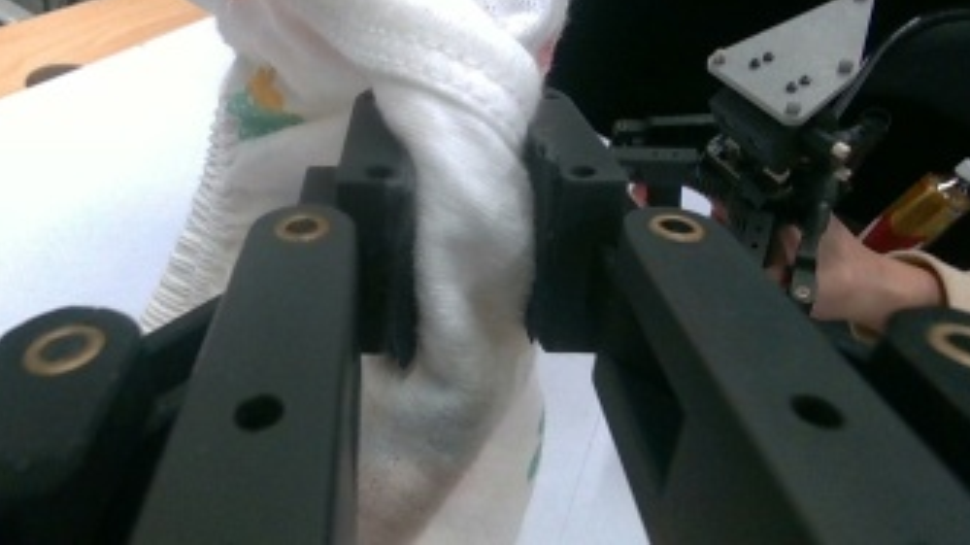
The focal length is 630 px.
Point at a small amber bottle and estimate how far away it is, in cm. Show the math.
Location: (921, 202)
Edges: (909, 188), (945, 229)
Apparent size = √((945 − 909)² + (229 − 188)²) = 55 px
Physical size ≈ 7.2 cm
Distance = focal length × physical size ÷ apparent size = 630 × 7.2 ÷ 55 = 82.5 cm
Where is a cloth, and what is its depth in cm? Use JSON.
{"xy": [435, 91], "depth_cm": 9.4}
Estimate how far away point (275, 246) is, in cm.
7.5
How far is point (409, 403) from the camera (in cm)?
9.3
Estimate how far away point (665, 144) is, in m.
0.350
